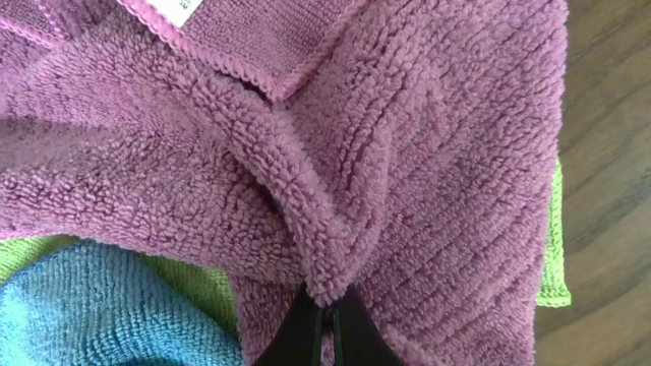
Q1. the depth at pixel (82, 330)?
A1. 0.094 m

Q2. how far away is pixel (243, 199) from the camera in this shot
A2. 0.094 m

Q3. In this picture, how far from the camera is pixel (496, 209)?
A3. 0.094 m

Q4. What depth would a depth sensor at the camera report for pixel (34, 297)?
A4. 0.100 m

Q5. Give me the range from the camera to pixel (537, 190).
A5. 0.094 m

